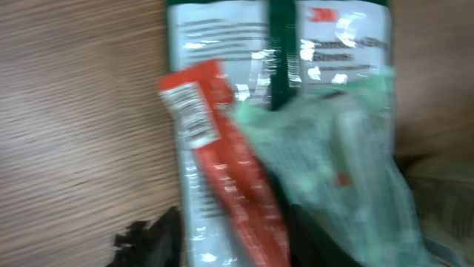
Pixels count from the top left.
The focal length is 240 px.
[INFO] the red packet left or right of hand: left
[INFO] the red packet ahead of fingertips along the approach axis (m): 0.040
